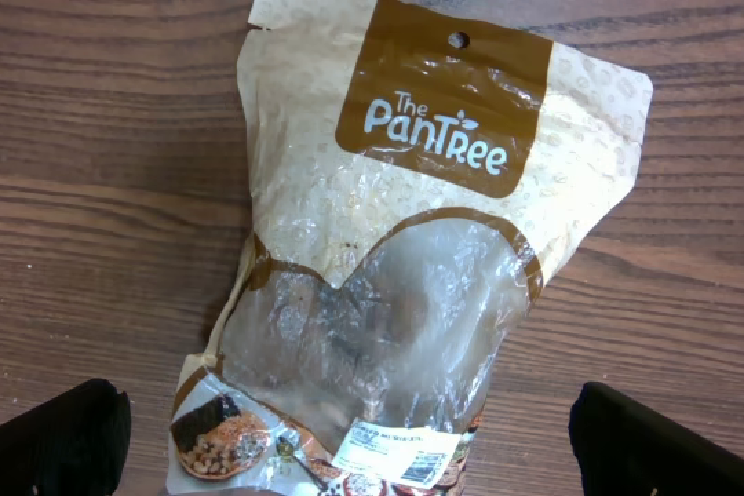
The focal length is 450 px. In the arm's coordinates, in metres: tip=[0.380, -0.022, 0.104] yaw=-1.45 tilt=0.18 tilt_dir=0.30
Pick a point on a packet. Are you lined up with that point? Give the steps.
Packet: at (445, 132)
Where the gripper would land: (341, 283)
Offset right in the image ≈ 0.037 m
Offset up in the image ≈ 0.056 m
Image right, in the arm's axes = (cos(yaw), sin(yaw)) = (cos(-1.45), sin(-1.45)) = (0.121, -0.993)
Image up, in the arm's axes = (-sin(yaw), cos(yaw)) = (0.993, 0.121)
Move = offset right × image right + offset up × image up = 0.037 × (0.121, -0.993) + 0.056 × (0.993, 0.121) = (0.060, -0.030) m
New position = tip + move = (0.380, -0.022) + (0.060, -0.030) = (0.440, -0.052) m
Distance to move = √(0.060² + (-0.030)²) = 0.067 m
Lined up (within 0.02 m)? 0.067 ≥ 0.02, so no
